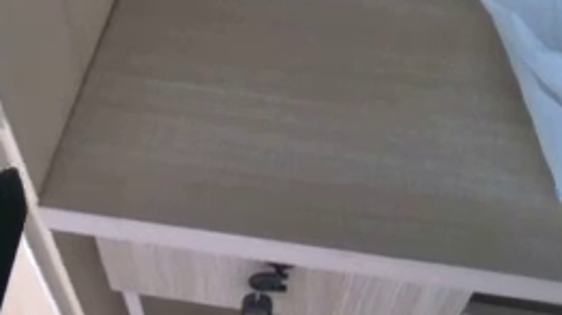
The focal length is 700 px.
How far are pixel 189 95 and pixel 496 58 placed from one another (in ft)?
0.815

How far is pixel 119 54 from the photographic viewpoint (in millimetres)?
573

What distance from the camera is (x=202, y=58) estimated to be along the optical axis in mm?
576

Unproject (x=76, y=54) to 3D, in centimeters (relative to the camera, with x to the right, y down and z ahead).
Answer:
(-15.4, -7.6, 53.1)

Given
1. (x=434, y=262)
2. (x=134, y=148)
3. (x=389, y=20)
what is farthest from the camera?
(x=389, y=20)

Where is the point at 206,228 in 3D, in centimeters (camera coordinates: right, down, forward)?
(-5.1, 4.8, 47.6)

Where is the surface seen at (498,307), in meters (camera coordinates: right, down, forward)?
(0.167, 0.117, 0.561)

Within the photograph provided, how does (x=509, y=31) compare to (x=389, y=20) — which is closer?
(x=509, y=31)

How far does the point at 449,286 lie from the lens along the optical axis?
48.7cm

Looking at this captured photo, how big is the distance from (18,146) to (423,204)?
0.272 meters

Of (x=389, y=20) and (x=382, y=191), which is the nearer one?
(x=382, y=191)

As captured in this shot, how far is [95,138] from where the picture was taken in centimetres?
51.8

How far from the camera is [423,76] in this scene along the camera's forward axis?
581 millimetres

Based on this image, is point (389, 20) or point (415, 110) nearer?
point (415, 110)

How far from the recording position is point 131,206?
1.586 feet

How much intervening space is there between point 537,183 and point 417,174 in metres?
0.085

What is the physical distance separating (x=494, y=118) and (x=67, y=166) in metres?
0.319

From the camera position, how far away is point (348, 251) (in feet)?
1.554

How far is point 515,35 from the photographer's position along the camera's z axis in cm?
51.2

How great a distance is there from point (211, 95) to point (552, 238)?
0.264m

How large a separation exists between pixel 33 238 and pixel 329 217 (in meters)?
0.211

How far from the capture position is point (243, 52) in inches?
23.00

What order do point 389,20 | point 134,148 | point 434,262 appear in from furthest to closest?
point 389,20, point 134,148, point 434,262
